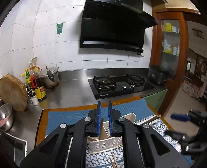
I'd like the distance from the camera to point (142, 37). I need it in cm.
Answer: Somewhere near 93.5 cm.
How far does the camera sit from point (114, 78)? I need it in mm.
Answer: Roughly 1071 mm.
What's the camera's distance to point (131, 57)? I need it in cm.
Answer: Roughly 112.3 cm from the viewpoint.
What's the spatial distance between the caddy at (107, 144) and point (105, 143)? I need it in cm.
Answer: Somewhere around 2.8 cm.
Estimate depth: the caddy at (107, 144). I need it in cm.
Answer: Its depth is about 21.9 cm.
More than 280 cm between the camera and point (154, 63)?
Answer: no
